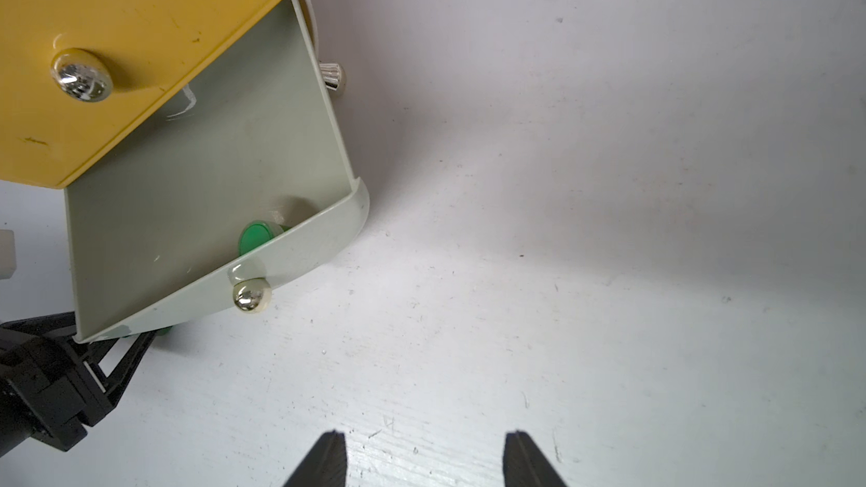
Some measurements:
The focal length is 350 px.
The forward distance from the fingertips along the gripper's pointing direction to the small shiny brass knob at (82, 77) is 12.4 cm.
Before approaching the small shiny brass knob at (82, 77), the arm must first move 16.8 cm to the left and 8.2 cm up.
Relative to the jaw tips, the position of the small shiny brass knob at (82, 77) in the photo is higher.
